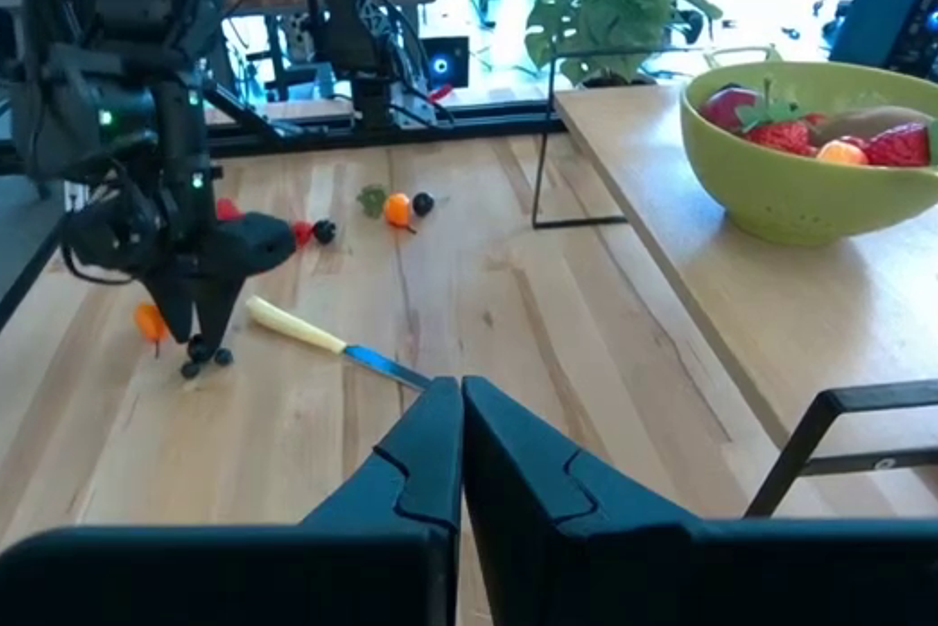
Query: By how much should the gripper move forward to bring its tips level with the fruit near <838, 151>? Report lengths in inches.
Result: 7.6
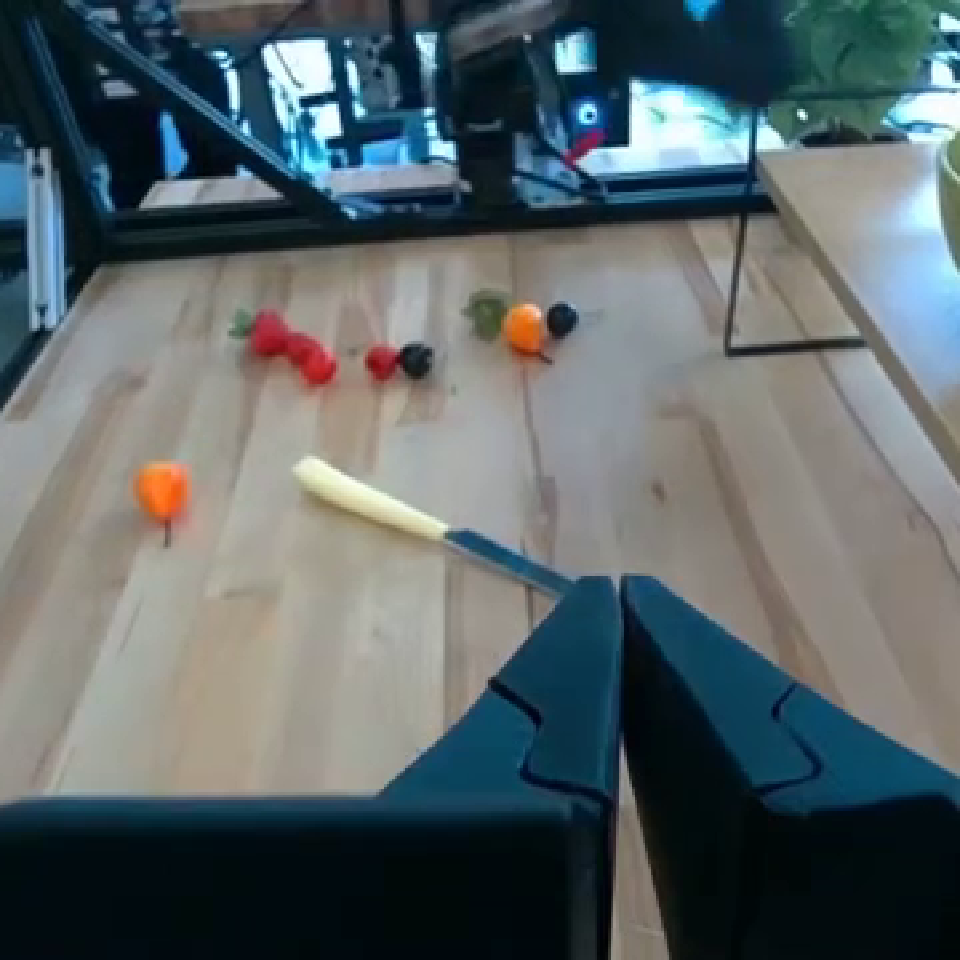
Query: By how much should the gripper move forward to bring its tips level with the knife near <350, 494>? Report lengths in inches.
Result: 14.9
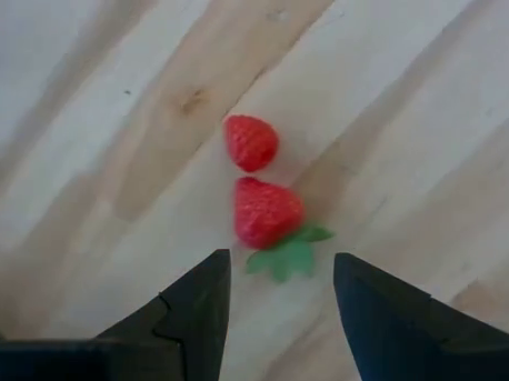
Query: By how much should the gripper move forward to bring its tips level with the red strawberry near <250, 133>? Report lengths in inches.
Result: 2.4
